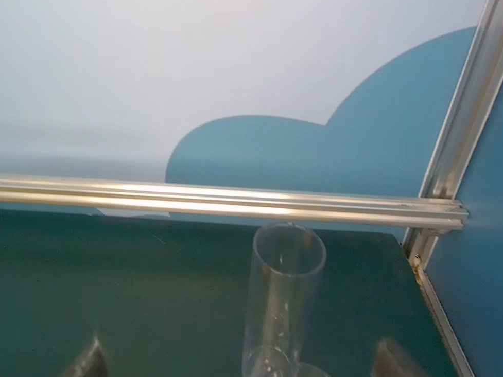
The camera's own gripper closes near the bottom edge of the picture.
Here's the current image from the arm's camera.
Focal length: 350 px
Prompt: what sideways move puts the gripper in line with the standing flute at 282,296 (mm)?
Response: 35 right

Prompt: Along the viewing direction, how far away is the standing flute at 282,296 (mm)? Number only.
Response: 227

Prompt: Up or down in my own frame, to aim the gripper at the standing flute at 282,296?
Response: down

